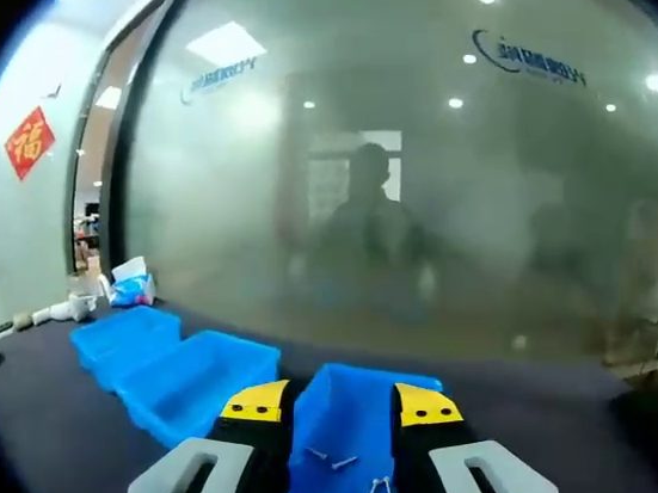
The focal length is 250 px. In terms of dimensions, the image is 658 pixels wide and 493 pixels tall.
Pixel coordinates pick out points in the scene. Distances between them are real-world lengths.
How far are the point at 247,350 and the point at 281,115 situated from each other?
36.7 centimetres

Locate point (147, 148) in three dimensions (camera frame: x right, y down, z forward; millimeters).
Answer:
(-507, -282, 532)

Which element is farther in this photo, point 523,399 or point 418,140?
point 418,140

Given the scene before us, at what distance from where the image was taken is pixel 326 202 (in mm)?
377

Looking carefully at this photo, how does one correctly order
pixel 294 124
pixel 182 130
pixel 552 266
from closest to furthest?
pixel 552 266, pixel 294 124, pixel 182 130

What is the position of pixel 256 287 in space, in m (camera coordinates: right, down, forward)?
(-0.130, 0.071, 0.435)

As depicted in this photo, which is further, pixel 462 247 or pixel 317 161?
pixel 317 161

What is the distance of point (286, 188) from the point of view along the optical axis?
1.301ft

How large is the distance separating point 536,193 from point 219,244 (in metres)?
0.547

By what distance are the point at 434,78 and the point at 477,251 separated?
0.895 feet

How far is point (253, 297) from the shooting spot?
1.440 feet

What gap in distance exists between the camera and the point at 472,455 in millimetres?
44

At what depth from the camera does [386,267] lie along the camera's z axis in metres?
0.357

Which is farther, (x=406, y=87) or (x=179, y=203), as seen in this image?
(x=179, y=203)

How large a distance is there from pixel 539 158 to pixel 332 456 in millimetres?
454

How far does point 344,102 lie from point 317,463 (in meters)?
0.456

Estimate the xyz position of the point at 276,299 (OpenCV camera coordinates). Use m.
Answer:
(-0.091, 0.089, 0.423)

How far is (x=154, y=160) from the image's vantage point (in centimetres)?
51.9

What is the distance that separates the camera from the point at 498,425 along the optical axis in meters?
0.171

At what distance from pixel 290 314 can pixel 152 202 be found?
0.470m

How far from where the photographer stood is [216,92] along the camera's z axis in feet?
1.425

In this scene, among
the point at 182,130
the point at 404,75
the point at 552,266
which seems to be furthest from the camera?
the point at 182,130

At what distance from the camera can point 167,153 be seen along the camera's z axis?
1.629 ft
